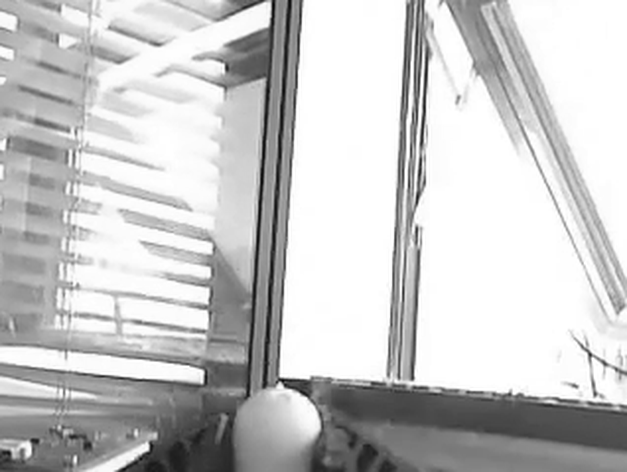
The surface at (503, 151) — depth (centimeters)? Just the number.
106.3
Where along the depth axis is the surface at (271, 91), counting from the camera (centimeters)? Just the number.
95.0
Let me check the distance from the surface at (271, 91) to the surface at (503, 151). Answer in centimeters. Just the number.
29.9
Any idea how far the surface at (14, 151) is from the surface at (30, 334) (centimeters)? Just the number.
16.2
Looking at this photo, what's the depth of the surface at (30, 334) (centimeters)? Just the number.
78.1
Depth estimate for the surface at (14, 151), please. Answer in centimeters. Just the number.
78.9
